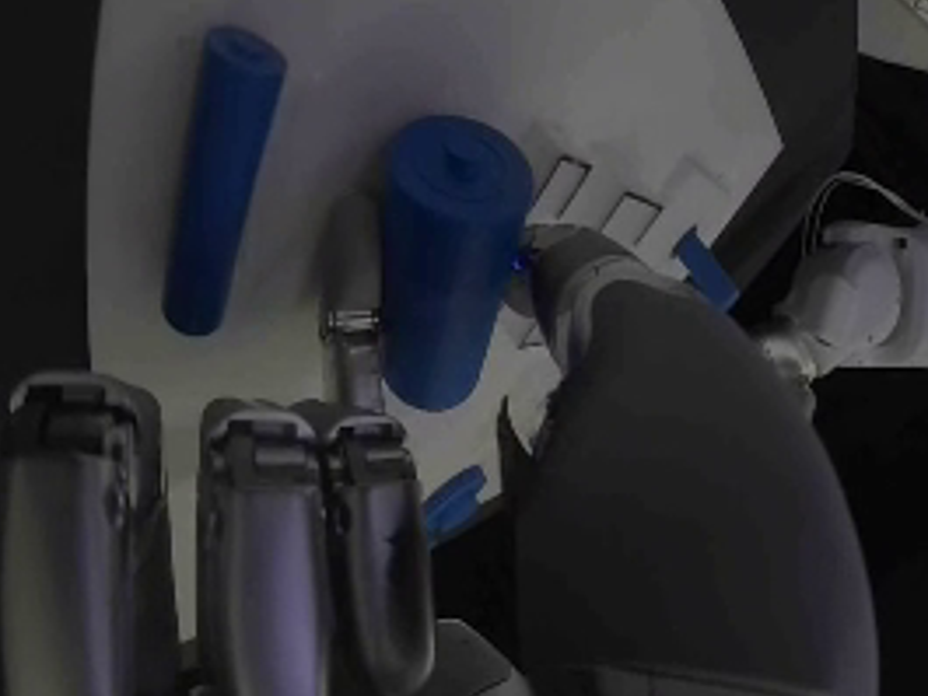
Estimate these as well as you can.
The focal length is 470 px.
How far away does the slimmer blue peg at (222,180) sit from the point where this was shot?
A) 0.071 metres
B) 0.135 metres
A) 0.071 metres
